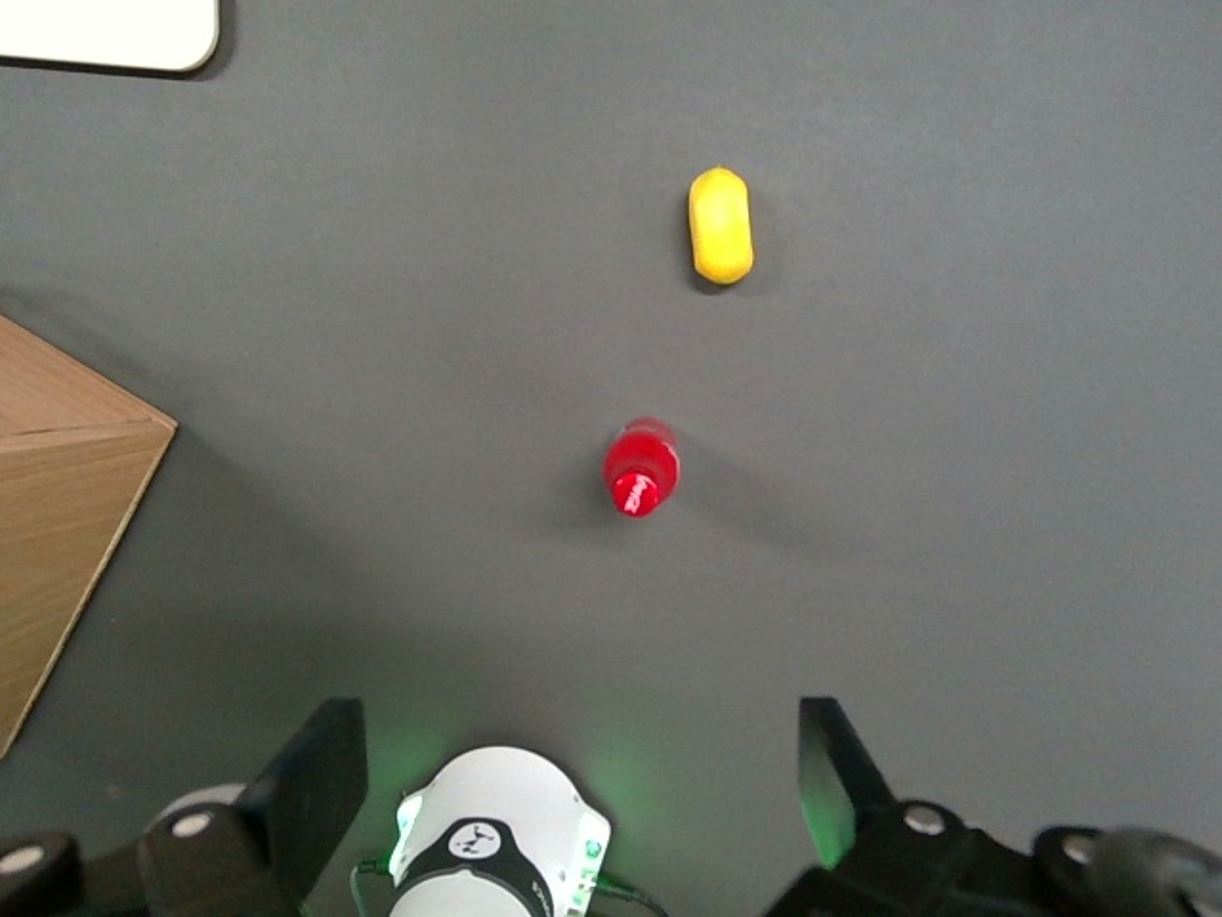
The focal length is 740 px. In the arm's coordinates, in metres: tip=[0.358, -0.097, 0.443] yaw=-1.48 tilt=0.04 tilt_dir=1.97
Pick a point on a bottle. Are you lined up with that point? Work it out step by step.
Bottle: at (642, 457)
Going straight down, the gripper lands at: (626, 485)
Offset right in the picture ≈ 0.008 m
Offset up in the picture ≈ 0.010 m
Picture right, in the arm's axes = (cos(yaw), sin(yaw)) = (cos(-1.48), sin(-1.48)) = (0.091, -0.996)
Picture up, in the arm's axes = (-sin(yaw), cos(yaw)) = (0.996, 0.091)
Move = offset right × picture right + offset up × picture up = 0.008 × (0.091, -0.996) + 0.010 × (0.996, 0.091) = (0.011, -0.007) m
Goal = tip + move = (0.358, -0.097) + (0.011, -0.007) = (0.369, -0.104) m
Distance to move = √(0.011² + (-0.007)²) = 0.013 m
Lined up (within 0.02 m)? 0.013 < 0.02, so yes
